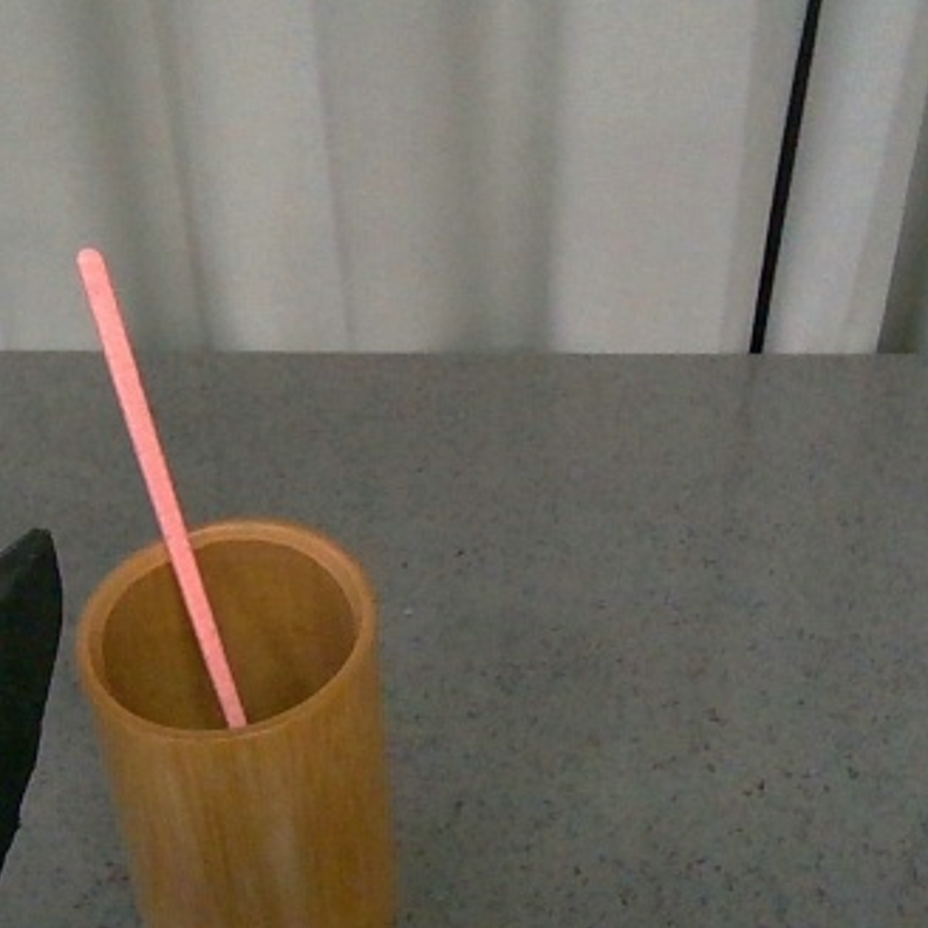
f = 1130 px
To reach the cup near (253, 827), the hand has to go left.
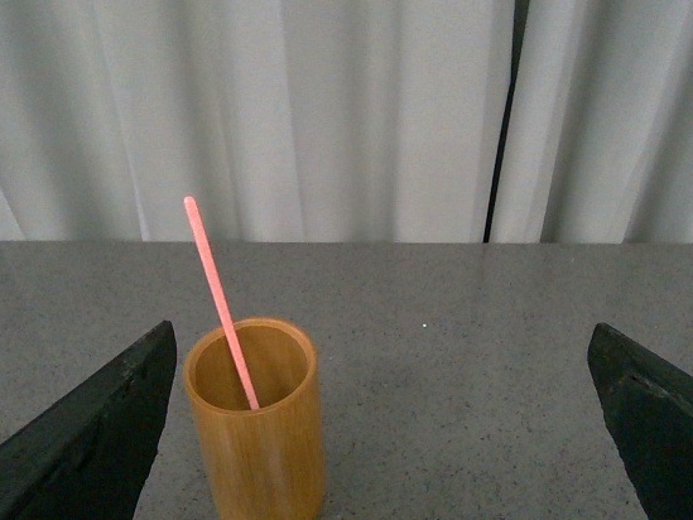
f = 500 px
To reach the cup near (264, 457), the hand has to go left.
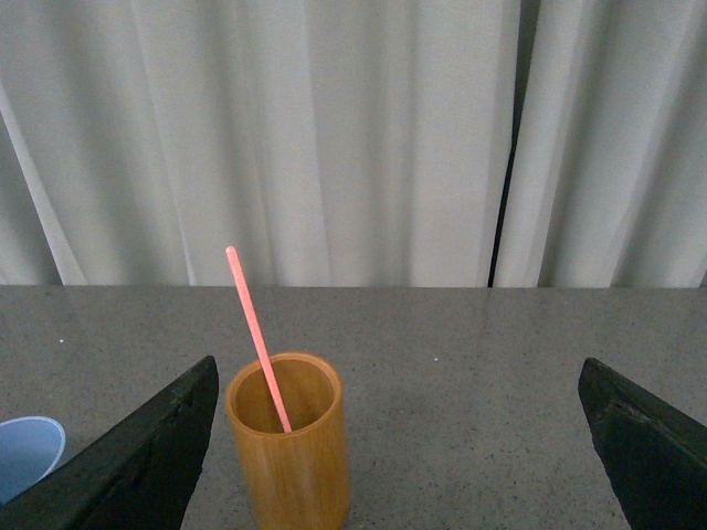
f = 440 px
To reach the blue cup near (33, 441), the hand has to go left.
